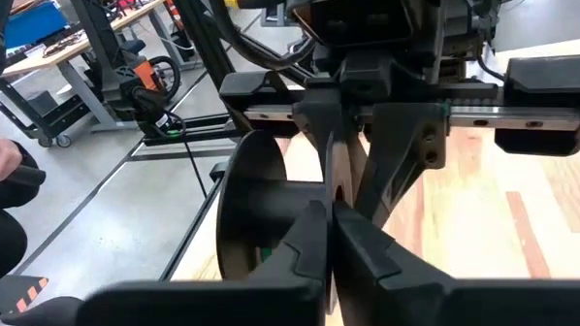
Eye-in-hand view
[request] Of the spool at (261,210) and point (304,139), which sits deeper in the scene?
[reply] point (304,139)
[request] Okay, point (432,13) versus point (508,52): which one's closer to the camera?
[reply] point (432,13)
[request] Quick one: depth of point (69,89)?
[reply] 3189 millimetres
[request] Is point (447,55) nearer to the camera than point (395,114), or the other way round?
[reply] point (395,114)
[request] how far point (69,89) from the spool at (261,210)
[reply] 3864 millimetres
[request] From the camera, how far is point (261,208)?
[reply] 129 millimetres
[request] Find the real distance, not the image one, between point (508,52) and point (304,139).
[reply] 408 millimetres
